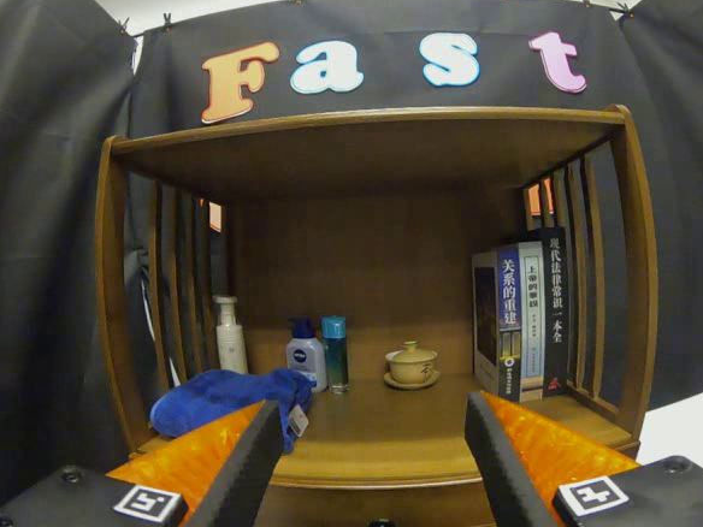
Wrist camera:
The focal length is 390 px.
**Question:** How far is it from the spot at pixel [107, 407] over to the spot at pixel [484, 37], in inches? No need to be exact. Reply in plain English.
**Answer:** The estimated distance from the spot at pixel [484, 37] to the spot at pixel [107, 407] is 71 inches.

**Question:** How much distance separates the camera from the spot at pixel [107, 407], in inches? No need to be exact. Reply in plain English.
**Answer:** Relative to the camera, the spot at pixel [107, 407] sits at a depth of 36 inches.

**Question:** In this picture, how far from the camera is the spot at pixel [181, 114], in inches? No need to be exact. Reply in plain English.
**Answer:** From where the picture was taken, the spot at pixel [181, 114] is about 47 inches away.

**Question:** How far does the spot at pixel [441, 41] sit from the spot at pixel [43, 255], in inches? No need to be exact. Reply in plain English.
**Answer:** The distance of the spot at pixel [43, 255] from the spot at pixel [441, 41] is about 55 inches.

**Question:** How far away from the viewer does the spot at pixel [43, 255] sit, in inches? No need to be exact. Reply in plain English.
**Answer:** Seen from the camera, the spot at pixel [43, 255] lies at a depth of 31 inches.

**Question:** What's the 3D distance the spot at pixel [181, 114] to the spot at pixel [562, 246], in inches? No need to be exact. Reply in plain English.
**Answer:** Measured in 3D, the distance from the spot at pixel [181, 114] to the spot at pixel [562, 246] is 50 inches.

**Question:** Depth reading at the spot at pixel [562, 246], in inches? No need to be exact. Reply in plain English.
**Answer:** The spot at pixel [562, 246] has a depth from the camera of 19 inches.

